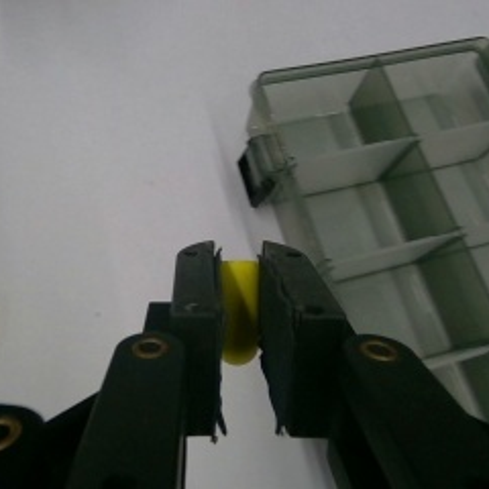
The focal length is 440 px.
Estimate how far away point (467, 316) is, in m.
0.20
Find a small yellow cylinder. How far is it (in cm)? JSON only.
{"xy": [239, 322], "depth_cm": 9.1}
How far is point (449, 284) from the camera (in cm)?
20.2
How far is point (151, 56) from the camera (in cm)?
26.3
